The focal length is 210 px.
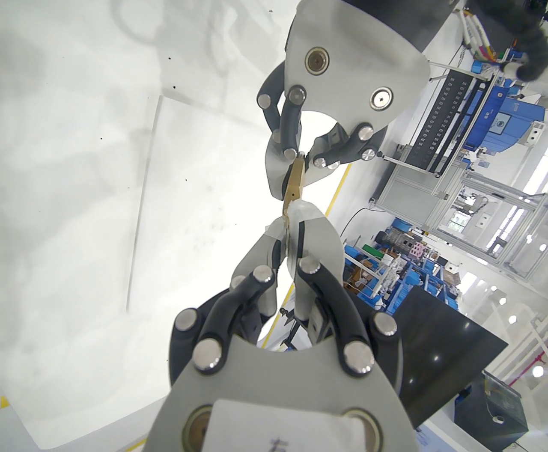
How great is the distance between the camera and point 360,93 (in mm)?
108

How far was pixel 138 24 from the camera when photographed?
15.3 centimetres

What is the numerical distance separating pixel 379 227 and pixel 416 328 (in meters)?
3.233

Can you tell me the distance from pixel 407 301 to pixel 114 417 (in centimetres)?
223.5

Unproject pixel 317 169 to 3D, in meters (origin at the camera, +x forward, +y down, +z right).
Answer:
(0.158, -0.036, 0.032)

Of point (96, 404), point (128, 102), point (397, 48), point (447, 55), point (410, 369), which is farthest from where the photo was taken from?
point (447, 55)

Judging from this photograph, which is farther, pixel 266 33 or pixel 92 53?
pixel 266 33

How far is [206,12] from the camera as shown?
0.179 meters

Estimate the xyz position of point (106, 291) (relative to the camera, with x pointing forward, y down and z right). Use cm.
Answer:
(24.8, 9.9, -22.2)

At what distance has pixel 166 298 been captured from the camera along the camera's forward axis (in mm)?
321

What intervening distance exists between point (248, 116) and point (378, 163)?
2.782 m

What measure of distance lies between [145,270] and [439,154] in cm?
275.5

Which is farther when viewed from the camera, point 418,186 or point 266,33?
point 418,186

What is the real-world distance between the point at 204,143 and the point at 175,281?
0.717ft

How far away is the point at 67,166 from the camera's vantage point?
0.168m

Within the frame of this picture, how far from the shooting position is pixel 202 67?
201 mm

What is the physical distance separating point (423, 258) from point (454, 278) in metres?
0.849

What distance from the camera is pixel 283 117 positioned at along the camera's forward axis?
0.410 ft

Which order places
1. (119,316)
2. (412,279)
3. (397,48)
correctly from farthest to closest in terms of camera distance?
(412,279) → (119,316) → (397,48)

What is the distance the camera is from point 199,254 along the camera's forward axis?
0.322 meters

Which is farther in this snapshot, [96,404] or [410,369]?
[410,369]

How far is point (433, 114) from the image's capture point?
2051 mm

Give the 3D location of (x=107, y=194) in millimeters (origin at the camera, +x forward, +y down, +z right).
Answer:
(200, -22, -176)
